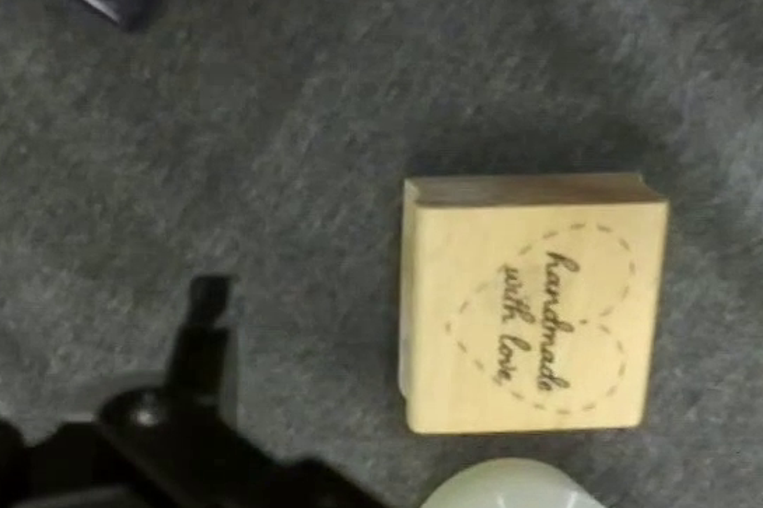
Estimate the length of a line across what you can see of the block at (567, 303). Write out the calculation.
Real size ≈ 5.1 cm
Edges: (399, 303), (660, 303)
Apparent size = 660 − 399 = 261 px
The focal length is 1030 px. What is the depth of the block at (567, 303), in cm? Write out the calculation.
Depth = focal length × real size ÷ apparent size = 1030 × 5.1 ÷ 261 = 20.1 cm
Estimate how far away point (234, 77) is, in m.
0.208
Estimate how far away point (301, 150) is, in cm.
21.4
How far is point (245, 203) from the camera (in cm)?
21.7
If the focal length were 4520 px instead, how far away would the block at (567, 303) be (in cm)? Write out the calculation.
Depth = focal length × real size ÷ apparent size = 4520 × 5.1 ÷ 261 = 88.3 cm
